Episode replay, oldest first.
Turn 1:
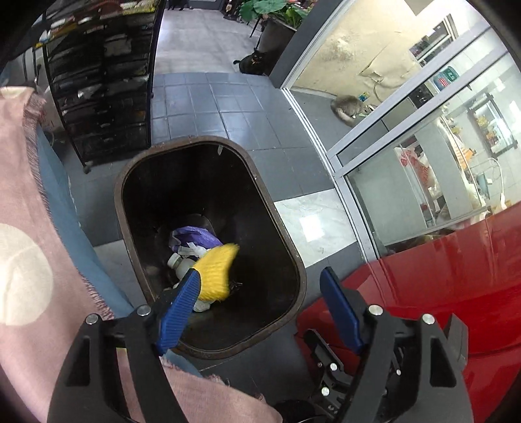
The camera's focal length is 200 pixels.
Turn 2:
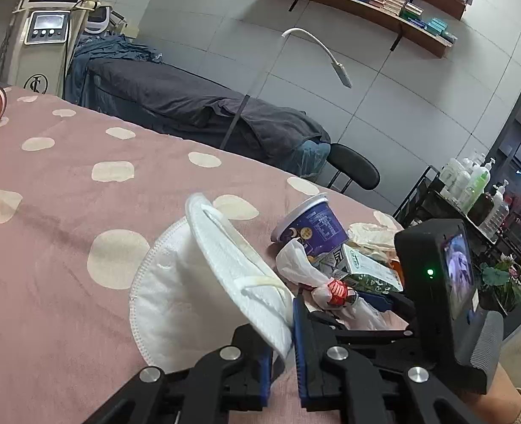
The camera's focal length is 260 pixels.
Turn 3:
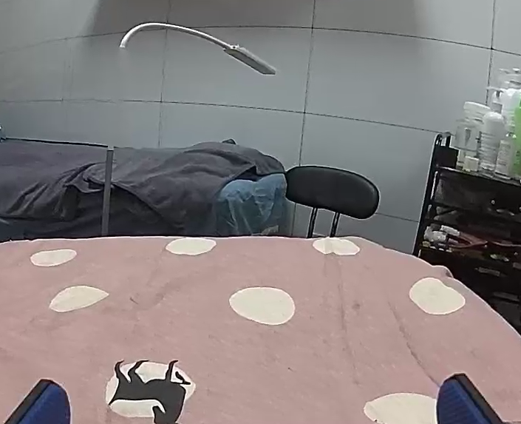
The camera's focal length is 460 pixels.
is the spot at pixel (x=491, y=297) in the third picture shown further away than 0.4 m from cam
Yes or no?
yes

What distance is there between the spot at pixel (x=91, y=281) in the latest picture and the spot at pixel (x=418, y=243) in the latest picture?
The spot at pixel (x=91, y=281) in the latest picture and the spot at pixel (x=418, y=243) in the latest picture sit about 0.641 m from each other.

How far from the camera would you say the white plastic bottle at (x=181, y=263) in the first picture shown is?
The range from the camera to the white plastic bottle at (x=181, y=263) in the first picture shown is 0.443 m.

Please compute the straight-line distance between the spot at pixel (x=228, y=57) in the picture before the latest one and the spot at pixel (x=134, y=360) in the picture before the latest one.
Straight-line distance, the spot at pixel (x=228, y=57) in the picture before the latest one to the spot at pixel (x=134, y=360) in the picture before the latest one: 1.843 m.

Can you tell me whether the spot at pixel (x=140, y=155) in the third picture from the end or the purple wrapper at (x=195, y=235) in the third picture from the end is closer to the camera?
Comparing the spot at pixel (x=140, y=155) in the third picture from the end and the purple wrapper at (x=195, y=235) in the third picture from the end, the smaller distance from the camera belongs to the spot at pixel (x=140, y=155) in the third picture from the end.

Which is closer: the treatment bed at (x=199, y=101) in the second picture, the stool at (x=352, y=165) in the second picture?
For the treatment bed at (x=199, y=101) in the second picture versus the stool at (x=352, y=165) in the second picture, closer to the camera is the treatment bed.

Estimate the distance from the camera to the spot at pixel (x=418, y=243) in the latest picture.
From where the picture was taken, the spot at pixel (x=418, y=243) in the latest picture is about 0.878 m away.

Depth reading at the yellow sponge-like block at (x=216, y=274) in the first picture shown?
The range from the camera to the yellow sponge-like block at (x=216, y=274) in the first picture shown is 0.386 m.

